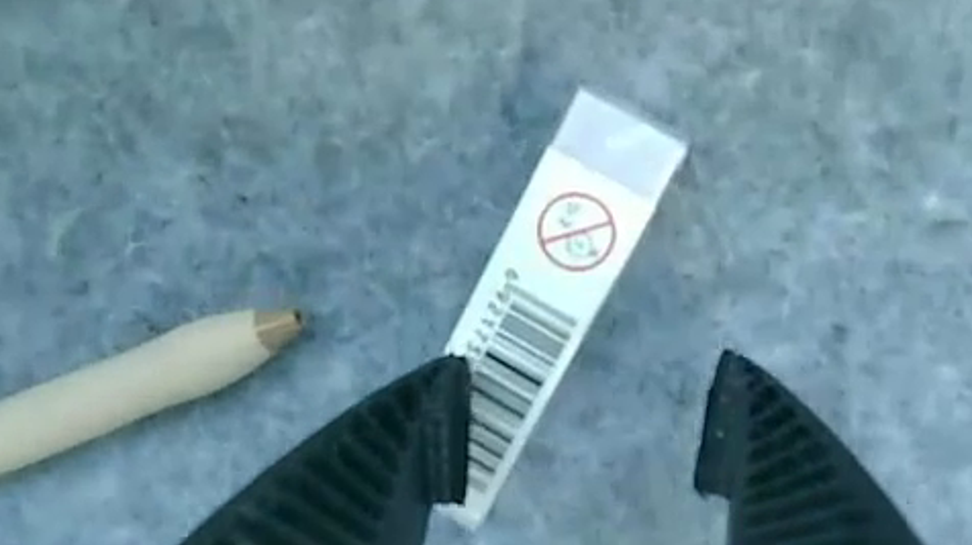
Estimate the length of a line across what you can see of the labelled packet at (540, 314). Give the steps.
Real span ≈ 1.5 cm
Edge pixels: (479, 281), (583, 338)
Span in pixels = √((583 − 479)² + (338 − 281)²) = 119 px
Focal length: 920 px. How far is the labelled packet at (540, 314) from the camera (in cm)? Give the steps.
Depth = focal length × real span / span in pixels = 920 × 1.5 / 119 = 11.6 cm
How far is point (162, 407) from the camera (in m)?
0.142
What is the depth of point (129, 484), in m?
0.151
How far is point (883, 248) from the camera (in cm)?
12.4
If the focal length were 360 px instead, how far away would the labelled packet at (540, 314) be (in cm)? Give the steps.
Depth = focal length × real span / span in pixels = 360 × 1.5 / 119 = 4.5 cm
